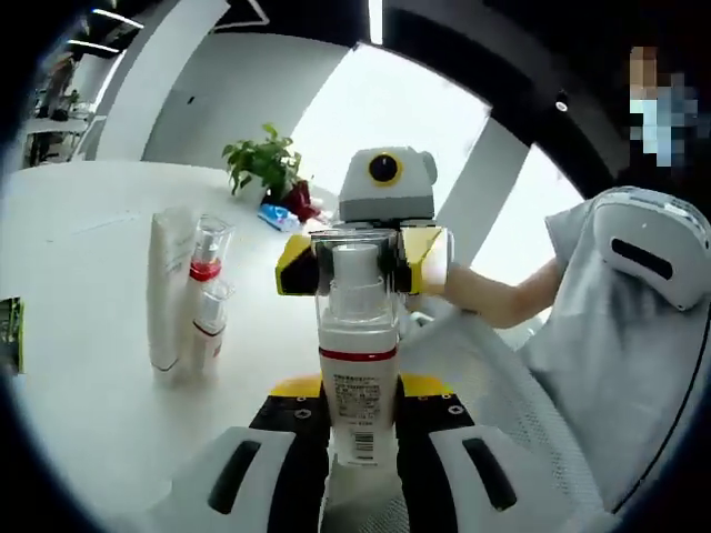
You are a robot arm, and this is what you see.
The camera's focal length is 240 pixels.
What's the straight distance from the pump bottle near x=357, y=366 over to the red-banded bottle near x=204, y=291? roughly 16.1 cm
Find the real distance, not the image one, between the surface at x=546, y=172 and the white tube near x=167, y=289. roughly 322.0 cm
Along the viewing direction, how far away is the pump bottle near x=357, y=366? roughly 7.6 cm
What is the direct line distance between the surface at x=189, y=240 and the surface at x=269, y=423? roughly 14.8 cm
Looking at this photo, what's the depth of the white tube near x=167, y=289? roughly 12.7 cm
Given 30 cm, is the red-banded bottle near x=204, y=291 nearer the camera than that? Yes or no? yes
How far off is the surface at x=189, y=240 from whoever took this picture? roughly 14.5 cm
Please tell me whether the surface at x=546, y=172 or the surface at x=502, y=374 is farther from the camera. the surface at x=546, y=172
